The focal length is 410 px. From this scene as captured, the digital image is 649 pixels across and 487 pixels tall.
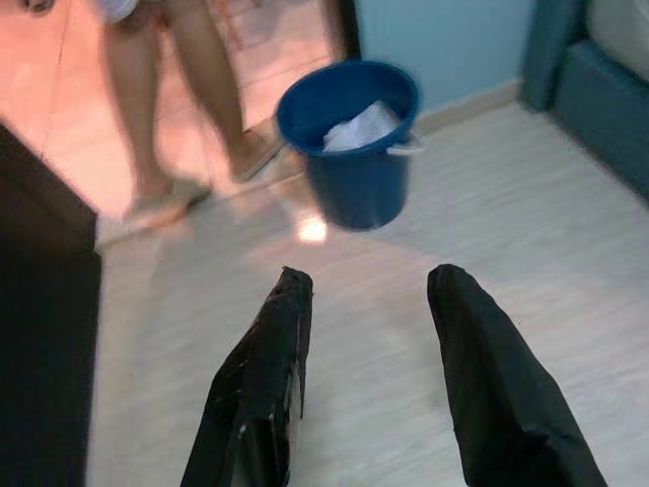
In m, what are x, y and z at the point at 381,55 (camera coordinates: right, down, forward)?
(0.115, -0.412, 0.912)

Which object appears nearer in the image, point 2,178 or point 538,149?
point 2,178

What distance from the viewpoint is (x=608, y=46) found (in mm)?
805

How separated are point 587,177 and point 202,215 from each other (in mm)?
945

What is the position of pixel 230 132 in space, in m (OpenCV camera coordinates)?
(-0.250, -0.277, 1.046)

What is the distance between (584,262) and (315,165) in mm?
572

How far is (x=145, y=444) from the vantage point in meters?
0.79

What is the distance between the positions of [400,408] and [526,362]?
2.350ft

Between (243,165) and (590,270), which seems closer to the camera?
(590,270)

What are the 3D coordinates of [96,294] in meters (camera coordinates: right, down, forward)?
(-0.551, 0.125, 0.973)

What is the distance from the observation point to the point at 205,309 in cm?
91.8

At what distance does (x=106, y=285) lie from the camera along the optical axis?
100.1 cm

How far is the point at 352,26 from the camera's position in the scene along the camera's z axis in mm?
856

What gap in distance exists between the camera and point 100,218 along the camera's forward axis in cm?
114.9

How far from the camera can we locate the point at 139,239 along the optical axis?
1.08m

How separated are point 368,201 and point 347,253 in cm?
14.0

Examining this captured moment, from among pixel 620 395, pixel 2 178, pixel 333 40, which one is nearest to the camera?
pixel 620 395

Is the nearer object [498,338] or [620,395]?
[498,338]

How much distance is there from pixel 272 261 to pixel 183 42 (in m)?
0.51

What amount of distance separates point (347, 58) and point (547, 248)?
1.948 ft

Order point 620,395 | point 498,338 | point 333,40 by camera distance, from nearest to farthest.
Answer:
point 498,338 < point 620,395 < point 333,40

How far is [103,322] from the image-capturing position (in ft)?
3.08

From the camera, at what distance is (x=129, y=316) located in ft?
3.07
